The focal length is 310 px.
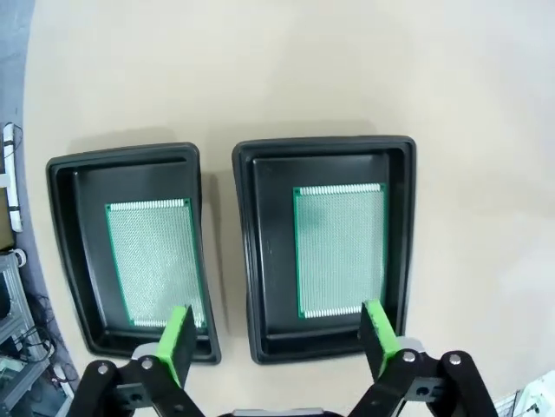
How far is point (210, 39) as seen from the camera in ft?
0.742

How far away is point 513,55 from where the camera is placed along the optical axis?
0.238m

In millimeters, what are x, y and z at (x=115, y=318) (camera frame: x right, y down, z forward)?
(-161, 105, 270)

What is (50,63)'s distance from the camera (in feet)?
0.713

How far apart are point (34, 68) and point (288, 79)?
252 mm

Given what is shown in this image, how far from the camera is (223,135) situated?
0.799 ft

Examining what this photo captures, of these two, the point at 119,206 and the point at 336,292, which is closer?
the point at 119,206

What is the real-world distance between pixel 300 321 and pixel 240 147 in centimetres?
16.7

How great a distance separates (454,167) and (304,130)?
0.147 metres

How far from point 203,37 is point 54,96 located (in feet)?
0.499

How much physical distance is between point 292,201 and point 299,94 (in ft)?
0.288

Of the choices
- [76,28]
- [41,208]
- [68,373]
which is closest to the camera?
[76,28]

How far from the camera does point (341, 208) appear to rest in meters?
0.261

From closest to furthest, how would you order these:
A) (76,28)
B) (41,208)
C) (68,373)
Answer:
(76,28)
(41,208)
(68,373)

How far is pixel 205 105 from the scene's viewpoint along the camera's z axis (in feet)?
0.780

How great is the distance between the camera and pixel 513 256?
284 mm

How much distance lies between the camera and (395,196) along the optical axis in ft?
0.808

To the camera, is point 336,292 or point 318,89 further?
point 336,292

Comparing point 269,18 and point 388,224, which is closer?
point 269,18

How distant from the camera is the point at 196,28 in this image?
8.79 inches

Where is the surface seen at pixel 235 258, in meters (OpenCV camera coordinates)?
(-0.037, 0.039, 0.265)

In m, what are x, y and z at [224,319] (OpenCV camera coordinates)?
(-0.050, 0.099, 0.276)

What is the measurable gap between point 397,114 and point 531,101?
0.183 metres
